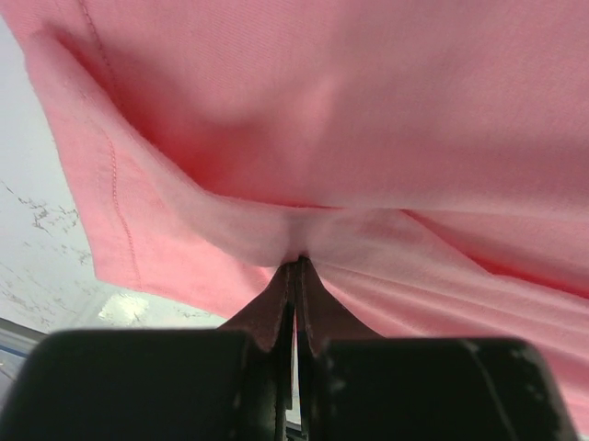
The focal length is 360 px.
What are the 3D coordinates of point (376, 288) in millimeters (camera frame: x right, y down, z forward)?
(30, 26, 141)

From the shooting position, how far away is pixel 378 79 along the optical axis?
0.09 meters

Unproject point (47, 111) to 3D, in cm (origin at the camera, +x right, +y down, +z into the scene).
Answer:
(-8.6, -3.8, 12.2)

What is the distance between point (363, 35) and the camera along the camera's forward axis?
0.08 meters

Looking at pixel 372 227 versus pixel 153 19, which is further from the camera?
pixel 372 227

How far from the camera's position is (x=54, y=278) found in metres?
0.24

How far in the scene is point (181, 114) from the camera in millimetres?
109

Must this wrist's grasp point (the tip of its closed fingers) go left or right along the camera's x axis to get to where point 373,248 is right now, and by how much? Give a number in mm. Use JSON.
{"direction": "right", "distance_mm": 26}

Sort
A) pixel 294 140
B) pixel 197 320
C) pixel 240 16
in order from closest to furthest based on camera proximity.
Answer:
pixel 240 16 → pixel 294 140 → pixel 197 320

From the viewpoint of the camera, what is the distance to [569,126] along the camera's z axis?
8.0cm

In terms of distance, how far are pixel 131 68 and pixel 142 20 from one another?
0.053ft

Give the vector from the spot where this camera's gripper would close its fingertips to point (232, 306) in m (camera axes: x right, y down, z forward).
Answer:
(-0.033, 0.025, 0.037)

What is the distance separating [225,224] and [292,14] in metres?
0.07

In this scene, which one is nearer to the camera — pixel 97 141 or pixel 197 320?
pixel 97 141

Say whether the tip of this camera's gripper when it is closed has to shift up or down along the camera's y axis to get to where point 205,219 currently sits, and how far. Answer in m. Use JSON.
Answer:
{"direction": "up", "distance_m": 0.020}

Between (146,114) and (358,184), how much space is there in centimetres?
6.9

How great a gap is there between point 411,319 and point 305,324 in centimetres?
8.4

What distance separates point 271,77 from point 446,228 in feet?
0.23

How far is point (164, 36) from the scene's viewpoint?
0.09 m

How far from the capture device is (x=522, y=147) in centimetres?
8.6

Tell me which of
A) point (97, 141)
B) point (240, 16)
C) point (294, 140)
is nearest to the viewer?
point (240, 16)

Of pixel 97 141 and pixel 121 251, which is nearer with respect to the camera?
pixel 97 141

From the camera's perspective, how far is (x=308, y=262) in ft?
0.45

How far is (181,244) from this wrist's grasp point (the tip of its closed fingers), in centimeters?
5.1

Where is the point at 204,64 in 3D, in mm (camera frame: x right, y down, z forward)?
(-25, -41, 94)

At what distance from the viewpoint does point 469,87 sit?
3.16 inches

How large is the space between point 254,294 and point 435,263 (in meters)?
0.09
